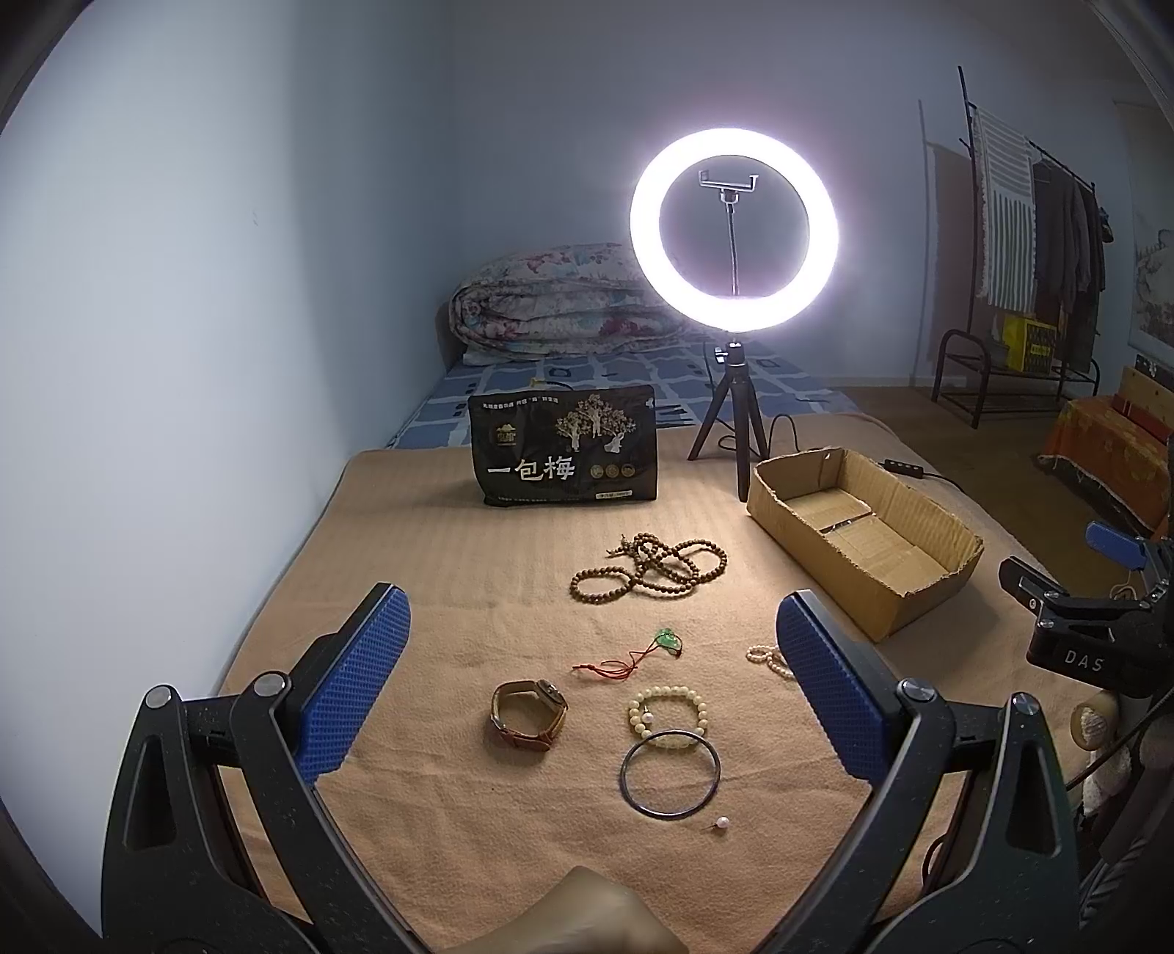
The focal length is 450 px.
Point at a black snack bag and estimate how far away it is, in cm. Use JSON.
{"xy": [552, 445], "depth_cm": 56.7}
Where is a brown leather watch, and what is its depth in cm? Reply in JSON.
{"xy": [544, 690], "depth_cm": 31.8}
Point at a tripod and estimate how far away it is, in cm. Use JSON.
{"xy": [735, 382], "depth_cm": 56.7}
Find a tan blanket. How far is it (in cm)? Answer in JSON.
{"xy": [467, 826], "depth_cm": 22.6}
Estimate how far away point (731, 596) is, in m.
0.416
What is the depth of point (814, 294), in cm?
49.1
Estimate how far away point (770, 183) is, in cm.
43.8
